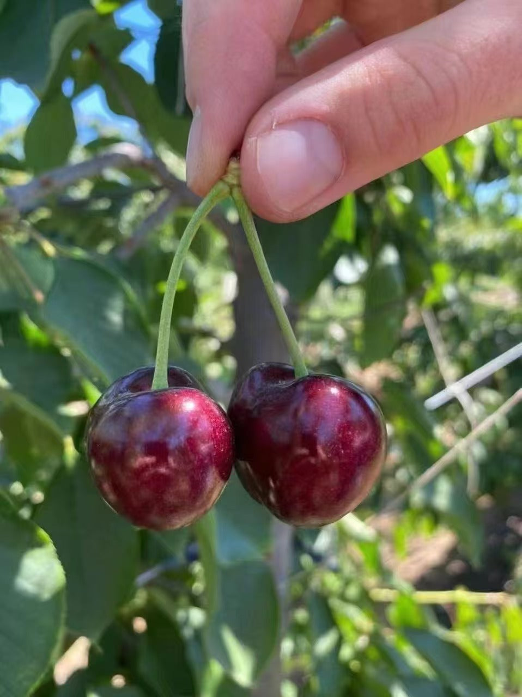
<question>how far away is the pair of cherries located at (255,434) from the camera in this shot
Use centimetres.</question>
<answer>22.3 cm</answer>
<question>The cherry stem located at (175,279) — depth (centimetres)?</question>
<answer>21.4 cm</answer>
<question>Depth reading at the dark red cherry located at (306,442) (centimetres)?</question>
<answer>21.7 cm</answer>
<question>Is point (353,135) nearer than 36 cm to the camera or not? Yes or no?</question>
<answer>yes</answer>
